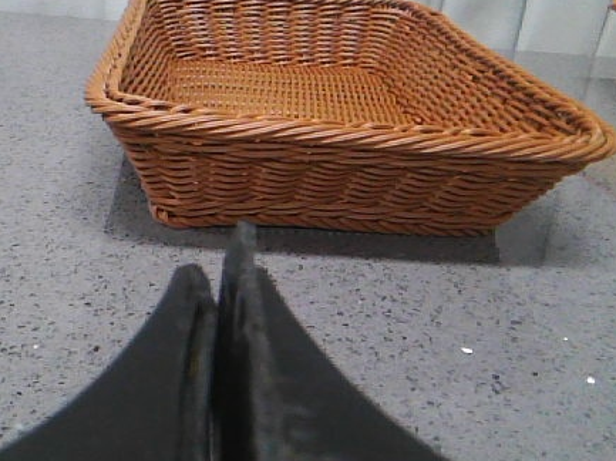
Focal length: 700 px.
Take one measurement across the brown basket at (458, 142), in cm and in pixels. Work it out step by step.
True span ≈ 23.4 cm
Edge pixels: (88, 103), (600, 119)
Apparent span = √((600 - 88)² + (119 - 103)²) = 512 px
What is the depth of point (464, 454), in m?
0.218
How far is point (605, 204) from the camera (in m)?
0.404
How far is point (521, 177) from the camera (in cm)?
30.9
